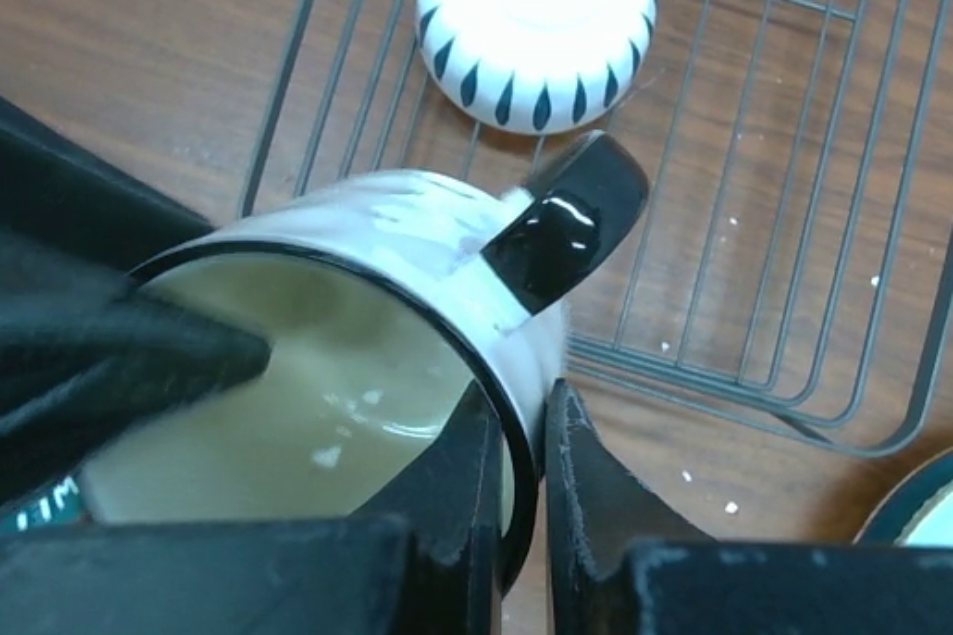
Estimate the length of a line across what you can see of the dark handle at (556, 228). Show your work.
Physical size ≈ 2.9 cm
Opposite edges: (504, 282), (629, 156)
Apparent size = sqrt((629 - 504)^2 + (282 - 156)^2) = 177 px
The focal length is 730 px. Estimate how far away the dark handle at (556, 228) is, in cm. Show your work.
Distance = focal length * physical size / apparent size = 730 * 2.9 / 177 = 12.0 cm
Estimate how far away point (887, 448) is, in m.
0.366
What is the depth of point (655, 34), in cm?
37.6
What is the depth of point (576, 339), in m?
0.361
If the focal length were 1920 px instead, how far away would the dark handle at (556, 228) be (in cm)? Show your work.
Distance = focal length * physical size / apparent size = 1920 * 2.9 / 177 = 31.5 cm
